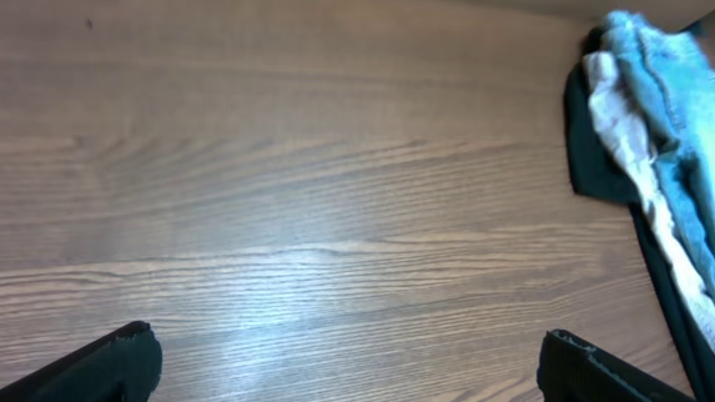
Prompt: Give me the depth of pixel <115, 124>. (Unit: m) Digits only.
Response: 0.39

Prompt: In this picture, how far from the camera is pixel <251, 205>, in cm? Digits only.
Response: 40

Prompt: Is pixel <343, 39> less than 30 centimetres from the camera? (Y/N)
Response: N

